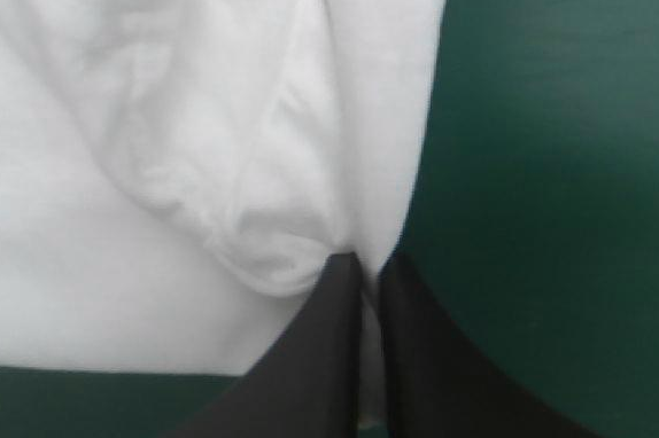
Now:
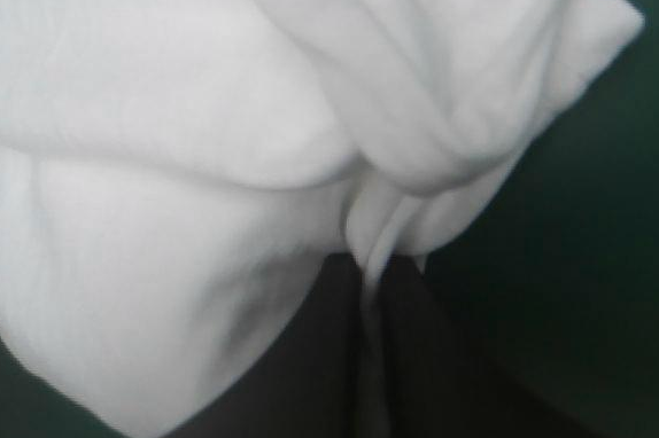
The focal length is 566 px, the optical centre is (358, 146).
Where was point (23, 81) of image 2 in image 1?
out of view
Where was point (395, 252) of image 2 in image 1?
moved
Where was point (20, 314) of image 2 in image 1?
out of view
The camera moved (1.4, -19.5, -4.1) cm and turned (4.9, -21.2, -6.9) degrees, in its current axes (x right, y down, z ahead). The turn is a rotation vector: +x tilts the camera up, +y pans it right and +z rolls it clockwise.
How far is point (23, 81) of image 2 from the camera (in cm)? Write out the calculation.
Match in image 1: out of view, so can't triangulate
Depth ≈ 13.1 cm
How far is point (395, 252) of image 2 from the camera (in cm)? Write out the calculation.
Match in image 1: it moved, so can't triangulate
Depth ≈ 11.6 cm
